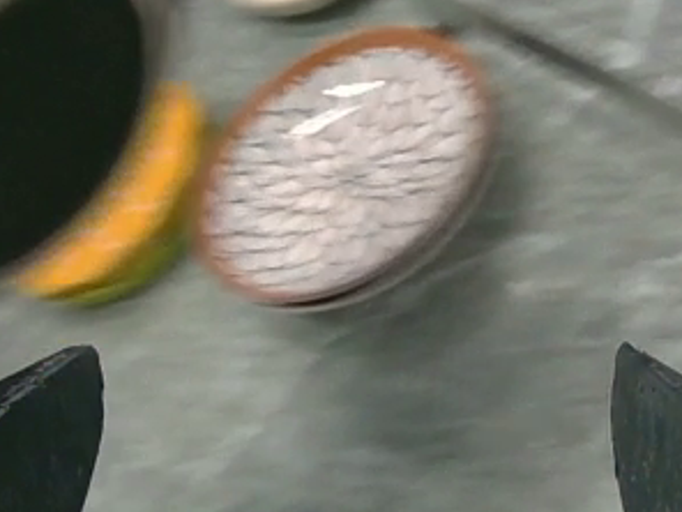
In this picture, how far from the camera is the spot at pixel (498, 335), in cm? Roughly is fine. It's roughly 49 centimeters from the lens.
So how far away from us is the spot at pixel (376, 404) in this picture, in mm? Roughly 506 millimeters from the viewpoint.
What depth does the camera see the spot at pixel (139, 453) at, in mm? Maybe 582 millimeters.
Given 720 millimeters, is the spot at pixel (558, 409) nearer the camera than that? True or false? True
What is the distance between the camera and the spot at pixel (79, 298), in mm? Close to 656 millimeters.
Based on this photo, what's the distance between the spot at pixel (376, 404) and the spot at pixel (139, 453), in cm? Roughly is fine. I'd say 17 centimeters.
